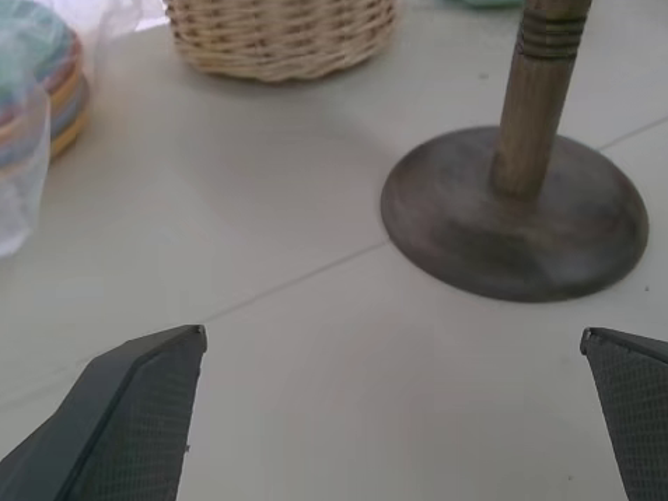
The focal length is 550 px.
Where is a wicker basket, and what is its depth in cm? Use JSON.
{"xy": [255, 21], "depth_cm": 39.2}
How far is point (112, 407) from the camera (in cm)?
6.7
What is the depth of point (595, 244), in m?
0.282
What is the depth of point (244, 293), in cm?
28.4
